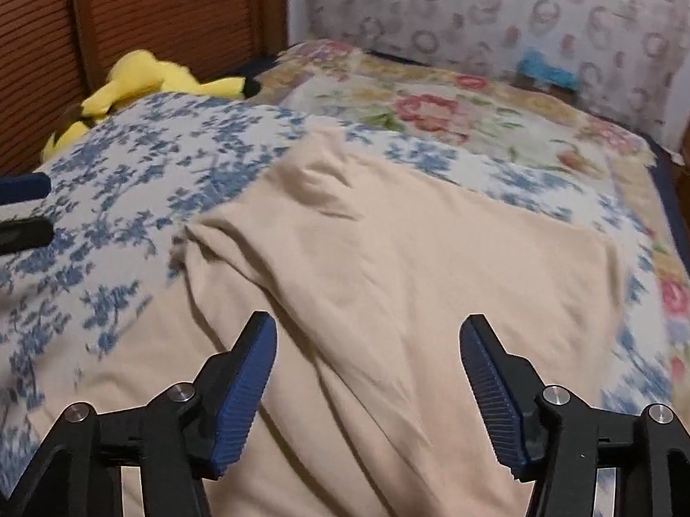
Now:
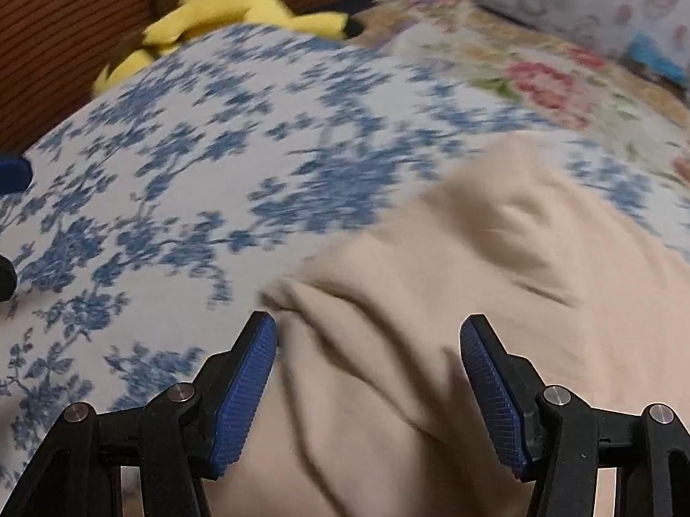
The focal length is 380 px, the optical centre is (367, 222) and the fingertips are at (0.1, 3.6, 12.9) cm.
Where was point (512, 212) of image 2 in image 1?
[314, 174]
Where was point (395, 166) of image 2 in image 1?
[257, 171]
